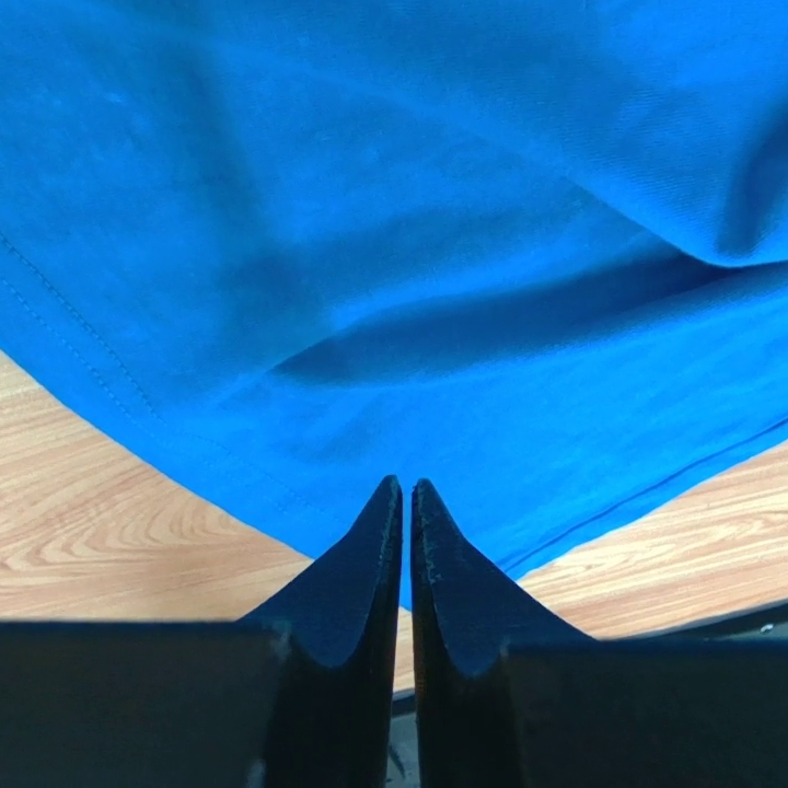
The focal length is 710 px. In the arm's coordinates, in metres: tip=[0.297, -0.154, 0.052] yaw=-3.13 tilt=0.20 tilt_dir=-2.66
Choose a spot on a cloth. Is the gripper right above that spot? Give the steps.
Cloth: pixel (509, 250)
Where the gripper would land: (381, 377)
Gap right in the image ≈ 0.030 m
Gap up in the image ≈ 0.032 m
Image right, in the arm's axes = (cos(yaw), sin(yaw)) = (cos(-3.13), sin(-3.13)) = (-1.000, -0.012)
Image up, in the arm's axes = (-sin(yaw), cos(yaw)) = (0.012, -1.000)
Move = gap right × image right + gap up × image up = 0.030 × (-1.000, -0.012) + 0.032 × (0.012, -1.000) = (-0.030, -0.032) m
New position = tip + move = (0.297, -0.154) + (-0.030, -0.032) = (0.267, -0.186) m
Distance to move = √((-0.030)² + (-0.032)²) = 0.044 m
Lined up (within 0.02 m)? 0.044 ≥ 0.02, so no
